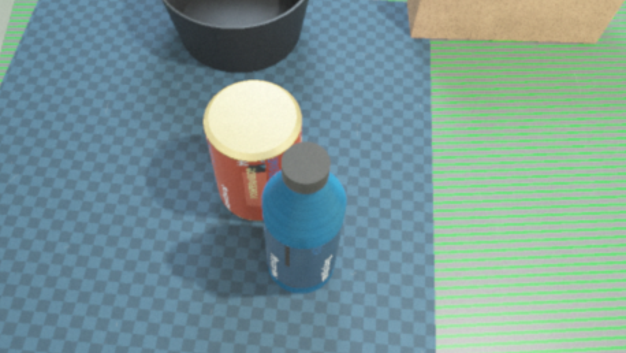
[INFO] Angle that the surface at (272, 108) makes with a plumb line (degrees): 90
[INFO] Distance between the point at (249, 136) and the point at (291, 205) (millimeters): 82
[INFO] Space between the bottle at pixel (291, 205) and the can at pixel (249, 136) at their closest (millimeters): 17
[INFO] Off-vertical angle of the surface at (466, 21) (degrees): 0
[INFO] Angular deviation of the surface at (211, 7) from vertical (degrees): 90
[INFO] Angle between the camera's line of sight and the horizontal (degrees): 60
